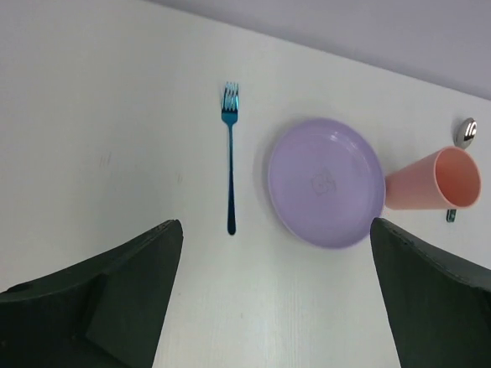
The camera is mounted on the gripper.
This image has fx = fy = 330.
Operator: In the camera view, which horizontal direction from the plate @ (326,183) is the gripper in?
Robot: left
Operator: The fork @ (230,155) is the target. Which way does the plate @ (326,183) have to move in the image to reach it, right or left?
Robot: left
